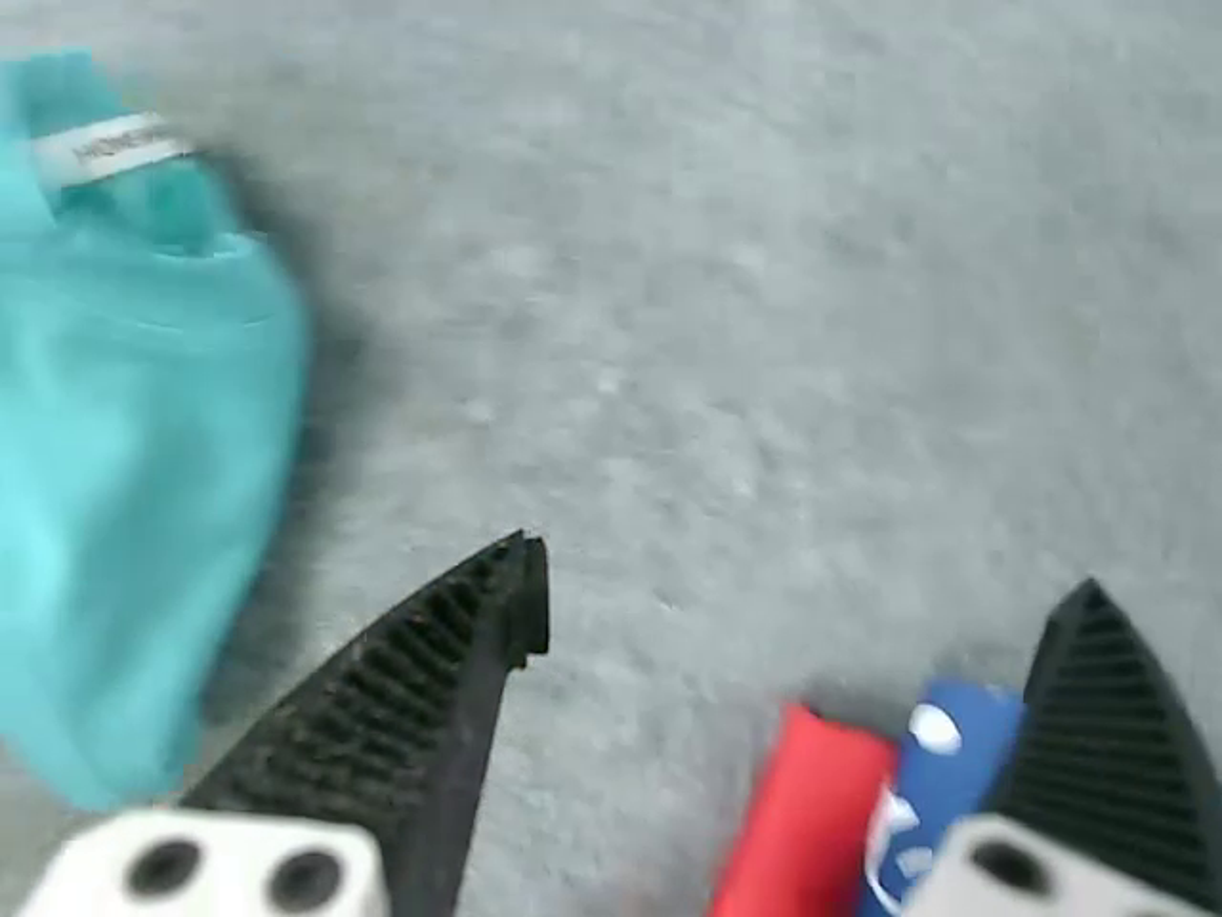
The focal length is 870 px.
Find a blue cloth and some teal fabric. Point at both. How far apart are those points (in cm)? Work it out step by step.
Blue cloth: pixel (957, 744), depth ~ 22.1 cm
Teal fabric: pixel (155, 335), depth ~ 19.1 cm
Difference across the image ~ 21.3 cm
Depth difference = 22.1 - 19.1 = 3.0 cm
Straight-line distance = sqrt(difference across the image**2 + depth difference**2) = sqrt(21.3**2 + 3.0**2) = 21.5 cm
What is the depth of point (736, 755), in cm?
25.2
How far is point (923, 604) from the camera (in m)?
0.25
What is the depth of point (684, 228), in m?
0.23
